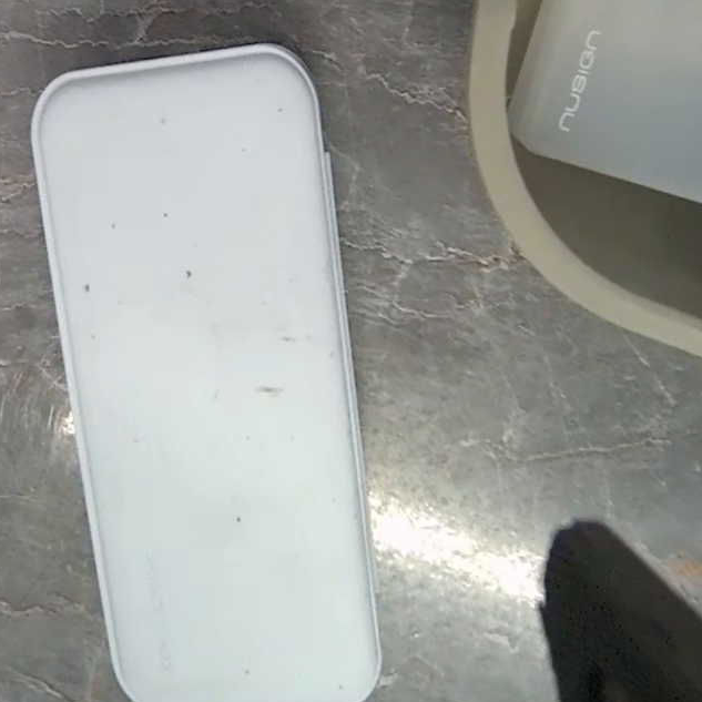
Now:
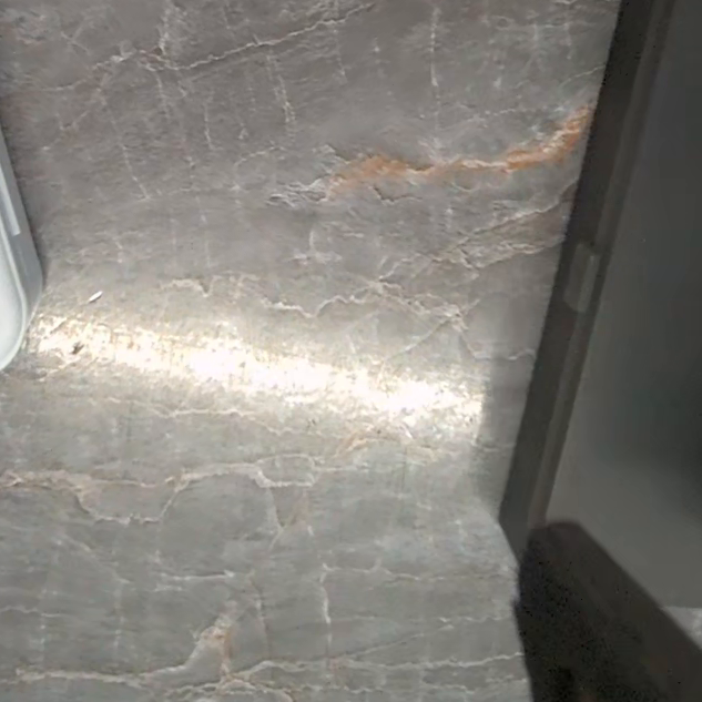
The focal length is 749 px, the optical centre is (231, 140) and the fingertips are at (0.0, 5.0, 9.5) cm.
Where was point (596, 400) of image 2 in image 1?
out of view
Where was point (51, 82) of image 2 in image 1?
[406, 454]
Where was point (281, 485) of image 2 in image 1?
out of view
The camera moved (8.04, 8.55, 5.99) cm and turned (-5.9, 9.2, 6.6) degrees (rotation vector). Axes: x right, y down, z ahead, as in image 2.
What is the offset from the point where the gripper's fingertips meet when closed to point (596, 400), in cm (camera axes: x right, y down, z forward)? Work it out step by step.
Same point in image 1: out of view, so can't triangulate
Depth ≈ 22.5 cm
Right of the camera ≈ 11.0 cm
Down from the camera ≈ 7.3 cm
From the fingertips = (right, down, depth) - fingertips = (11.0, 7.3, 22.5) - (0.0, 5.0, 9.5) = (11.0, 2.3, 13.0) cm
If I closed now, would that point be between the fingertips? no
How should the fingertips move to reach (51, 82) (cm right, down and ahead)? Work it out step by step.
Same point in image 1: (406, 454)
Lens distortion: small, but non-square pixels can throw off triangulation
Depth ≈ 21.8 cm
Right of the camera = (x - centre x) · depth / focal length = (51 - 231) · 21.8 / 749 = -5.2 cm
Down from the camera = (y - centre y) · depth / focal length = (82 - 140) · 21.8 / 749 = -1.7 cm
From the fingertips = (right, down, depth) - fingertips = (-5.2, -1.7, 21.8) - (0.0, 5.0, 9.5) = (-5.2, -6.7, 12.3) cm
If I closed now, would that point be between the fingertips? no
